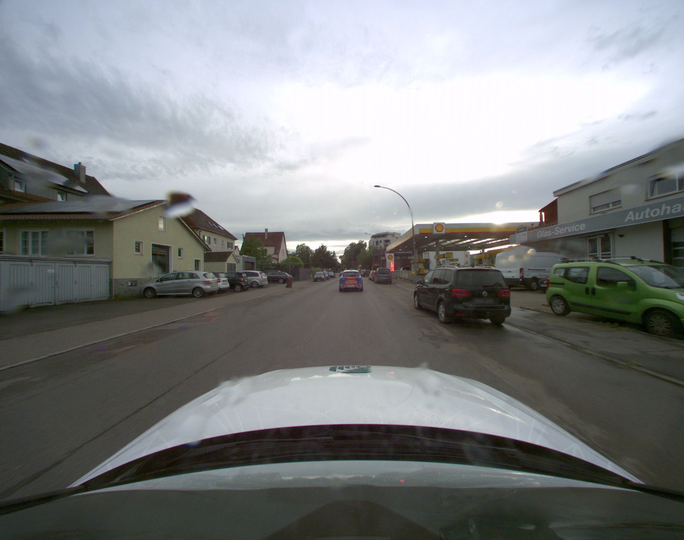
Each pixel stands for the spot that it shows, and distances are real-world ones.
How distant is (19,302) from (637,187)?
1205 inches

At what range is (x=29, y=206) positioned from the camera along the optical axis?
17.3 meters

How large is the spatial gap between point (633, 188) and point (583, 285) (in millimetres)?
13468

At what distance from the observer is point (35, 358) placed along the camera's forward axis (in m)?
5.14

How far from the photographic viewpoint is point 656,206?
12.9 m

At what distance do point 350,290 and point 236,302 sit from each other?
8278mm

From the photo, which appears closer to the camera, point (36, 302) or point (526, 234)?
point (36, 302)

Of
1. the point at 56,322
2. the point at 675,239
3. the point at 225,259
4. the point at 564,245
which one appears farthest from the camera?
the point at 225,259

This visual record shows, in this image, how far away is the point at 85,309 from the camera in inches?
443

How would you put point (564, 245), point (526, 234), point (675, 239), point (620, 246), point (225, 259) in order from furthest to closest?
point (225, 259), point (526, 234), point (564, 245), point (620, 246), point (675, 239)

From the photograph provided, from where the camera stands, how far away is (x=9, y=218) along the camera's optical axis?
46.4 ft

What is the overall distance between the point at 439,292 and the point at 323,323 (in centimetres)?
352

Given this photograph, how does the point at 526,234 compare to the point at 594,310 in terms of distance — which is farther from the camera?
the point at 526,234

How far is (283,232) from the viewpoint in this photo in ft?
197

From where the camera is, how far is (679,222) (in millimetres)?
12926

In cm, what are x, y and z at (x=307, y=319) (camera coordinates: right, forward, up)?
(-123, 806, -160)

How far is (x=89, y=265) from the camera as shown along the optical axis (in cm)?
1303

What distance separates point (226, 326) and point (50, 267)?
34.2ft

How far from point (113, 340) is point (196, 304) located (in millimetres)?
6268

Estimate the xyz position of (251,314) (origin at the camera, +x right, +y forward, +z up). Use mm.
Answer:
(-3731, 10030, -1766)

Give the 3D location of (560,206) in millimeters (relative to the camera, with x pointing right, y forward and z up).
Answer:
(16765, 20082, 4791)

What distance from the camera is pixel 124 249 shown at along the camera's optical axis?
49.3ft

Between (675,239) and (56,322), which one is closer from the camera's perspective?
(56,322)
